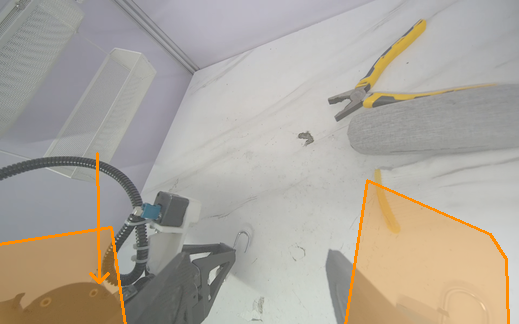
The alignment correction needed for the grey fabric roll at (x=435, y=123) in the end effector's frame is 7 in to the right and 1 in up.
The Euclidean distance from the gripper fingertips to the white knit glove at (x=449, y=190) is 8 in.
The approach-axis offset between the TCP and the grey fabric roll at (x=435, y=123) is 5 in.
